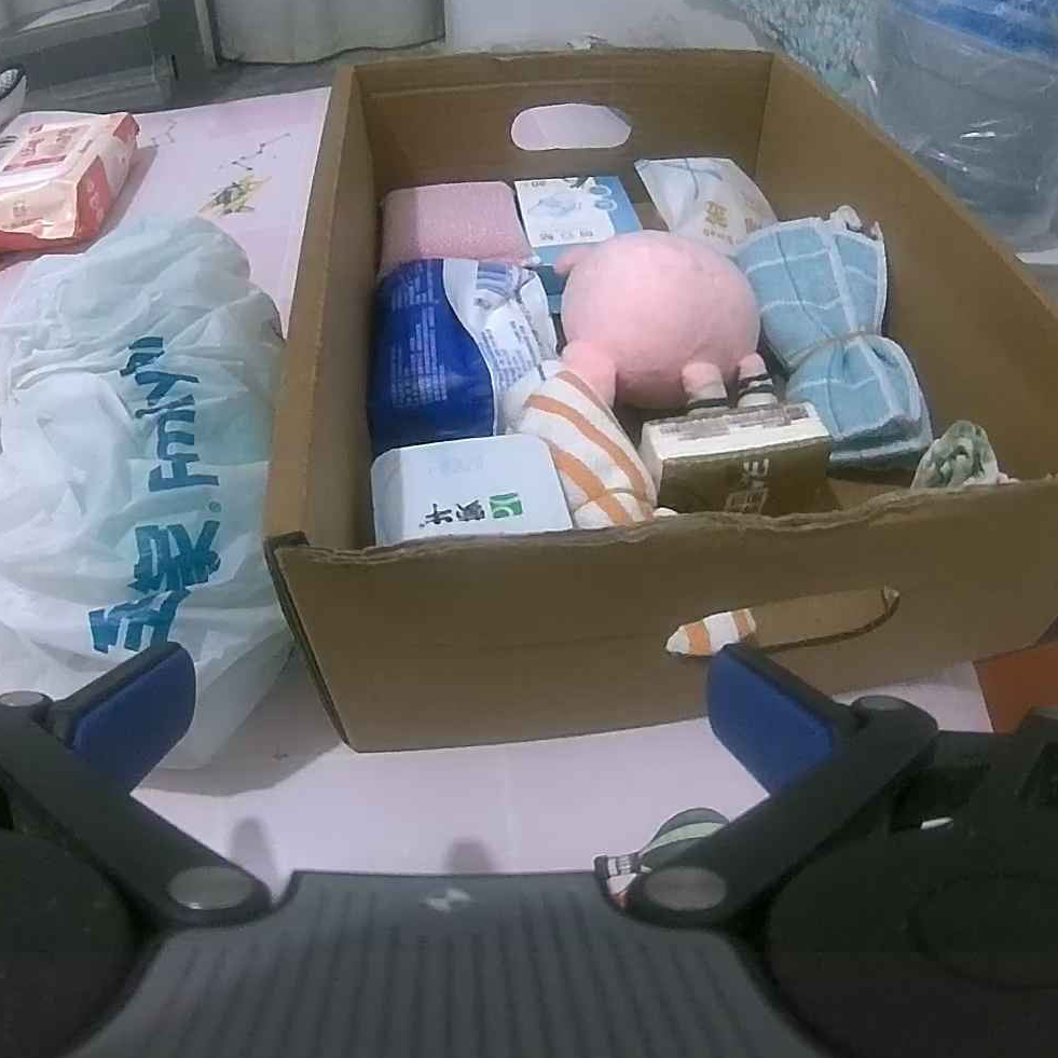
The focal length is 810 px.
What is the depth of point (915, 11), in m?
0.590
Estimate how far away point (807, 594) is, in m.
0.193
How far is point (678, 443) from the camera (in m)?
0.265
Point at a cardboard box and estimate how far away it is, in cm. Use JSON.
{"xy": [433, 644], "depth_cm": 19.5}
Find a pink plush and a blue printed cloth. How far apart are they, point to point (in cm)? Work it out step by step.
Pink plush: at (660, 318), depth ≈ 30.0 cm
Blue printed cloth: at (815, 274), depth ≈ 32.9 cm
Gap across the image ≈ 8.8 cm
Depth gap = 32.9 − 30.0 = 2.9 cm
Straight-line distance = √(gap across the image² + depth gap²) = √(8.8² + 2.9²) = 9.3 cm
